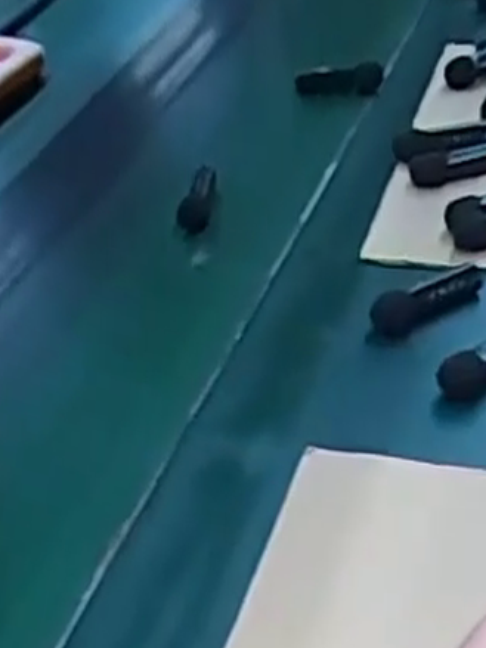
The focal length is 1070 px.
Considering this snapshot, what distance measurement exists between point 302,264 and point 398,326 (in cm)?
7.3

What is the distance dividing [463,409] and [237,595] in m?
0.154

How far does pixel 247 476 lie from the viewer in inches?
19.21

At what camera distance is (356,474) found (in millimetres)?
464

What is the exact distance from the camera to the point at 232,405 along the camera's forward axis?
518 millimetres

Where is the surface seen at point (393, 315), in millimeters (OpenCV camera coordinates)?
(78, -4, 555)

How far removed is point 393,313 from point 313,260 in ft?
0.226

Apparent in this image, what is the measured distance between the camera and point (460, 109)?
2.539ft

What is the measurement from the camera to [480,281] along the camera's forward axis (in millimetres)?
579

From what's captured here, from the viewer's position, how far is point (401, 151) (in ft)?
2.281

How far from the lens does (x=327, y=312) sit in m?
0.576

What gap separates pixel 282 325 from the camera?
55.9 cm

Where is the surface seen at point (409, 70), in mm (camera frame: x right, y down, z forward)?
(125, -187, 834)

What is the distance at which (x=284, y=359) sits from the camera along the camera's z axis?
0.542 m

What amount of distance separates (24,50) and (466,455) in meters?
0.600

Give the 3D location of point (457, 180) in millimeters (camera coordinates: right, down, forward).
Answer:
(129, -84, 657)
